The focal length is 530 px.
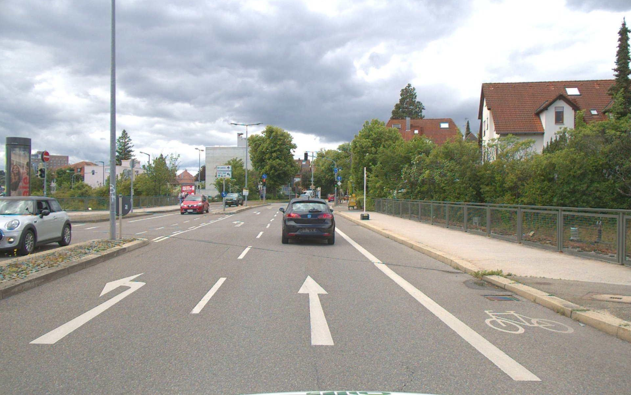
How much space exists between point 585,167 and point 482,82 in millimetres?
19999

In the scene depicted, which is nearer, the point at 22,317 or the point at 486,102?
the point at 22,317

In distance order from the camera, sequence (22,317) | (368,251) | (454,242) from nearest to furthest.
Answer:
1. (22,317)
2. (368,251)
3. (454,242)

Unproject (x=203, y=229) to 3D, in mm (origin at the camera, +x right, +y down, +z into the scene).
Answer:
(-4738, 1284, 22593)

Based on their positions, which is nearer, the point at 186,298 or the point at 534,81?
the point at 186,298

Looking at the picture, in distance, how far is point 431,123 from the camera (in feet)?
242

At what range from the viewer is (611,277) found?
9452 millimetres

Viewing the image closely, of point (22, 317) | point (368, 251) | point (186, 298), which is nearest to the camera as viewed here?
point (22, 317)

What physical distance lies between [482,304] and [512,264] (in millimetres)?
3953

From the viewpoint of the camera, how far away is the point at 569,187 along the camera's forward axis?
110 ft

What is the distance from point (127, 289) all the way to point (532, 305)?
6235 millimetres

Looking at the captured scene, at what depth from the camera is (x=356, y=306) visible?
755 centimetres

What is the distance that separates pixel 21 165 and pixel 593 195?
36.5 meters

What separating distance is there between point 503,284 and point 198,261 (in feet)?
21.9

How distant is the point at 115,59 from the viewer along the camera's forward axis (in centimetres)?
1503

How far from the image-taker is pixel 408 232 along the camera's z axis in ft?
67.3

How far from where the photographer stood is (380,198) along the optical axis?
43.6 m

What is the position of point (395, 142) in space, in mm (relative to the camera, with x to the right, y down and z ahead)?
(7427, -4873, 49328)

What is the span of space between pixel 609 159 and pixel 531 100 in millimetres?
13742

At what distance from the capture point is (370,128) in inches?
1944

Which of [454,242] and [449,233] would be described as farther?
[449,233]

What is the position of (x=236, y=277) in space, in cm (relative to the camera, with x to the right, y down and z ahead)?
(-146, 142, 991)

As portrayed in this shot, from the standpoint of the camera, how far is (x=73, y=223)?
16405 mm
